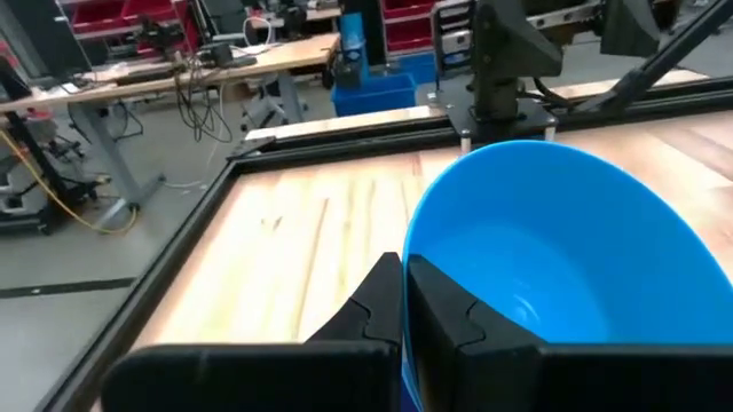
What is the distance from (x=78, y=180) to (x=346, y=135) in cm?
269.7

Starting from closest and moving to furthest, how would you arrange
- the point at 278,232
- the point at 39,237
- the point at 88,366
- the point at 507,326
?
the point at 507,326, the point at 88,366, the point at 278,232, the point at 39,237

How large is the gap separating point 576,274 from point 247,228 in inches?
12.86

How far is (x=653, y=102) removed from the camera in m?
0.48

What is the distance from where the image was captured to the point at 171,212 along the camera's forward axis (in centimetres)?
221.5

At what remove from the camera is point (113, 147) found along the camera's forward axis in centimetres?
222.1

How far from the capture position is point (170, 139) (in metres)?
3.40

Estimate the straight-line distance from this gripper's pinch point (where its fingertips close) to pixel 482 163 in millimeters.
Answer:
55

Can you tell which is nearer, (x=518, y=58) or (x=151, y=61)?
(x=518, y=58)

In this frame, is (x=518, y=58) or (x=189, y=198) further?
(x=189, y=198)

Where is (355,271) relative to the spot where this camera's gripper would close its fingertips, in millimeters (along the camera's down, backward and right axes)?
(34, -205, -22)

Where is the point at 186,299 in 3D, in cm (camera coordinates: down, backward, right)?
(7.7, -31.3, -15.6)

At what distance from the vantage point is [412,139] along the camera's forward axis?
0.50 meters

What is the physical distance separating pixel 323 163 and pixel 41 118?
8.829 feet

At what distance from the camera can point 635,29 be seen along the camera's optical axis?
0.23m

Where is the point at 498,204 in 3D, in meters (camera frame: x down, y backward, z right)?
(-0.002, -0.149, 0.052)

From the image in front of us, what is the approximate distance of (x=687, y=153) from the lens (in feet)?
1.30

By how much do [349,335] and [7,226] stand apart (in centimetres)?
299.6

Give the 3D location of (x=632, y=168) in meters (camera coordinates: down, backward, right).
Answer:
(-0.043, -0.388, 0.279)

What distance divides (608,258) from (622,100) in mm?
425

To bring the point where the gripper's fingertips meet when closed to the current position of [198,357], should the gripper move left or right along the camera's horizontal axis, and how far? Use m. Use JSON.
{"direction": "left", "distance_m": 0.026}

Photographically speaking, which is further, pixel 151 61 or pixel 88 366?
pixel 151 61

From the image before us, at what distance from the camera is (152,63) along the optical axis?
2.11m

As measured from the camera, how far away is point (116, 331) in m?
0.27

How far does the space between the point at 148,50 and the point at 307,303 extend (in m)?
2.72

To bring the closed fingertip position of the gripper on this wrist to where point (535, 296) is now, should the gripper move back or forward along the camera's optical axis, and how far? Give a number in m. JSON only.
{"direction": "forward", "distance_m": 0.039}

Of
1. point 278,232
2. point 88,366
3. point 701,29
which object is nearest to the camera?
point 88,366
